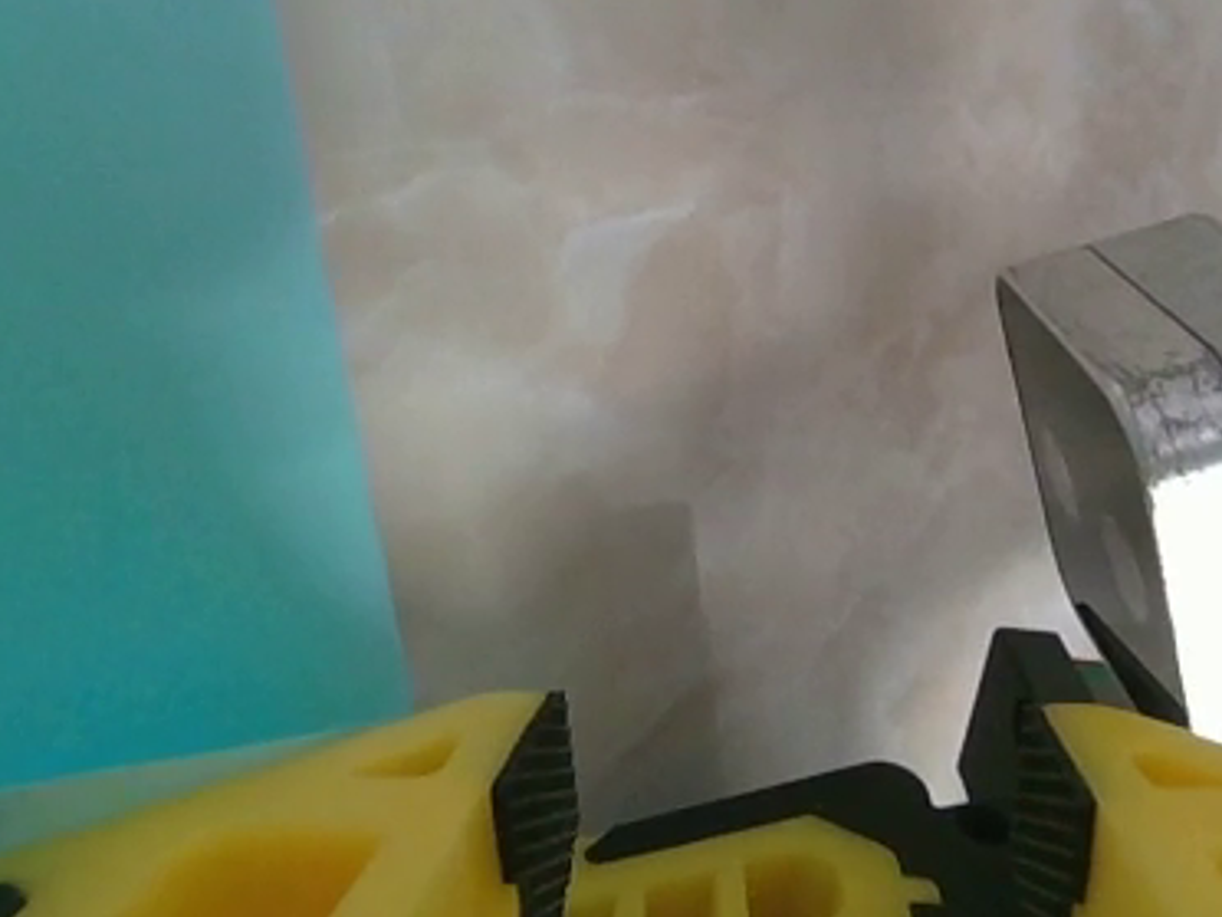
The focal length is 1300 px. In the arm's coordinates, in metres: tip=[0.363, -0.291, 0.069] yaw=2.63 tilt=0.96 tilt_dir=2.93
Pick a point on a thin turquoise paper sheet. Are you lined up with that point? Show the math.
Thin turquoise paper sheet: at (21, 346)
Spot straight below the gripper: (355, 576)
Offset right in the picture: about -0.028 m
Offset up in the picture: about 0.029 m
Picture right, in the arm's axes = (cos(yaw), sin(yaw)) = (cos(2.63), sin(2.63)) = (-0.872, 0.490)
Picture up, in the arm's axes = (-sin(yaw), cos(yaw)) = (-0.490, -0.872)
Move = offset right * picture right + offset up * picture up = -0.028 * (-0.872, 0.490) + 0.029 * (-0.490, -0.872) = (0.010, -0.039) m
Goal = tip + move = (0.363, -0.291) + (0.010, -0.039) = (0.373, -0.330) m
Distance to move = sqrt(0.010^2 + (-0.039)^2) = 0.040 m
Lined up (within 0.02 m)? 0.040 >= 0.02, so no
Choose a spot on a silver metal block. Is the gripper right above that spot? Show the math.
Silver metal block: at (1167, 511)
Spot straight below the gripper: (355, 576)
Offset right in the picture: about 0.022 m
Offset up in the picture: about 0.017 m
Picture right, in the arm's axes = (cos(yaw), sin(yaw)) = (cos(2.63), sin(2.63)) = (-0.872, 0.490)
Picture up, in the arm's axes = (-sin(yaw), cos(yaw)) = (-0.490, -0.872)
Move = offset right * picture right + offset up * picture up = 0.022 * (-0.872, 0.490) + 0.017 * (-0.490, -0.872) = (-0.028, -0.004) m
Goal = tip + move = (0.363, -0.291) + (-0.028, -0.004) = (0.335, -0.295) m
Distance to move = sqrt((-0.028)^2 + (-0.004)^2) = 0.028 m
Lined up (within 0.02 m)? 0.028 >= 0.02, so no
